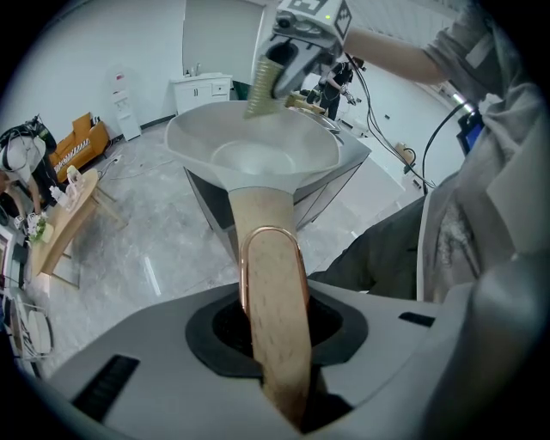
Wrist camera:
measured depth of the spot at (218,143):
27.1 cm
the spot at (216,280) camera depth:
81.9 cm
estimated 3D distance, the spot at (318,265) to the spot at (367,204):
88.9 cm
Euclidean distance the spot at (218,143) to the spot at (282,100):
18.0 cm
the spot at (356,127) to the spot at (198,180) dist:
519.2 cm
lens-to-spot at (282,100) distance:
16.4 cm
